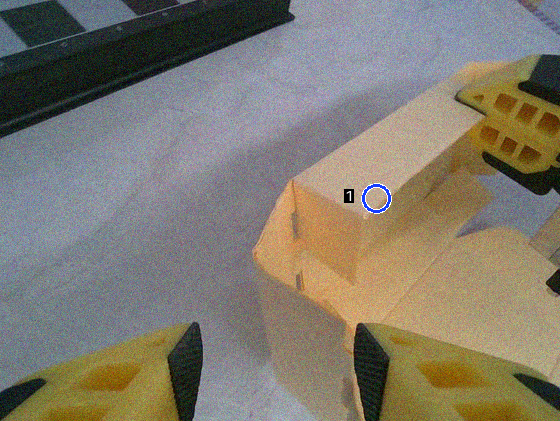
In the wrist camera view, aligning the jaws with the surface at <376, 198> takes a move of 4.0 centimeters right and 1.7 centimeters up.
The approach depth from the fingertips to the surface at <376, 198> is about 5.8 centimeters.
